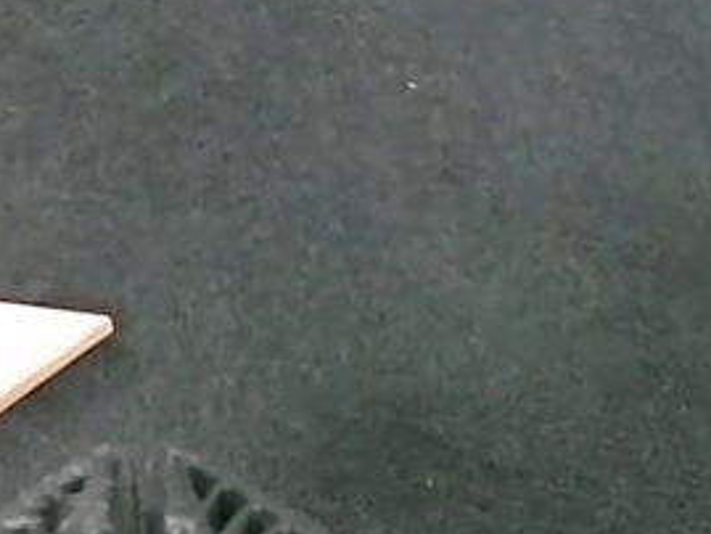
Tell me how far into the scene the spot at [506, 107] sits, measured from the camera. Report lengths in centimeters. Just the number. 20.7
Give me the depth of the spot at [537, 392]. Report lengths in centimeters. Just the number. 19.1
How long would a straight line from the spot at [709, 196] to the spot at [233, 463] be (centimeters)? Just the number. 9.3
I'd like the distance from the camera to the spot at [709, 196]. Report lengths in centimeters. Just the number. 20.9
